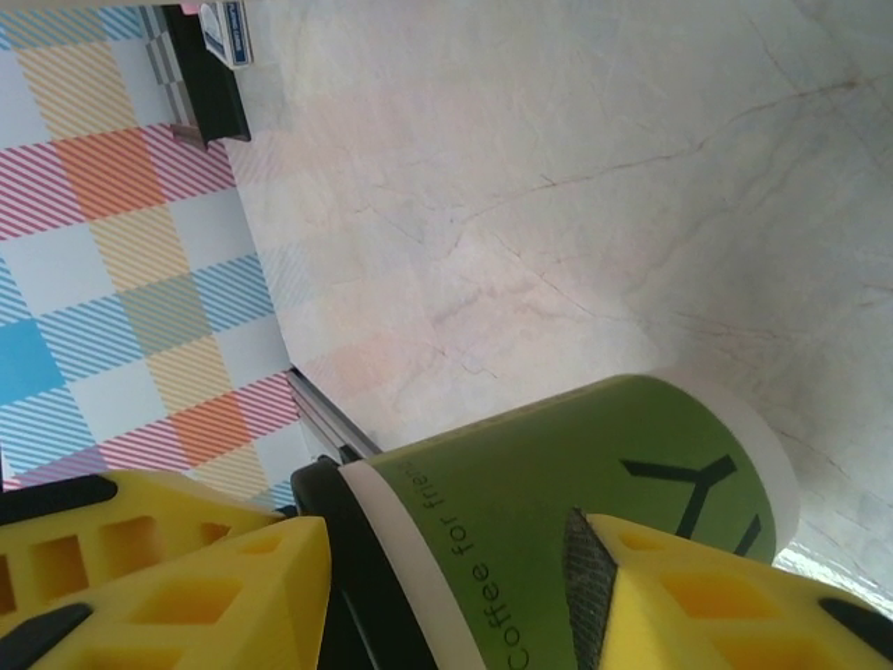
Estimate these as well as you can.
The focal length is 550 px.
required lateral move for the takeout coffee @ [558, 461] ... right
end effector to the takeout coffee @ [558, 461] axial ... 0.03 m
